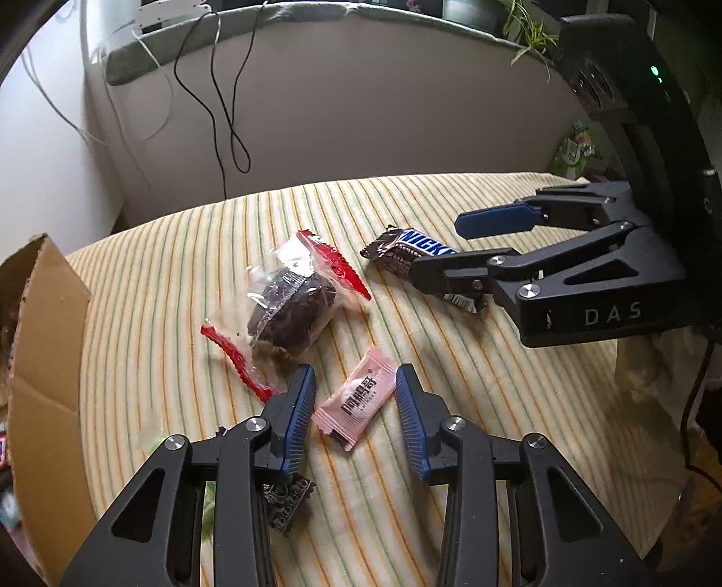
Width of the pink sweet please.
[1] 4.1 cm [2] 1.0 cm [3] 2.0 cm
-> [3]
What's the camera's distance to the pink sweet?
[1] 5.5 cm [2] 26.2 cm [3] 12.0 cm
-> [3]
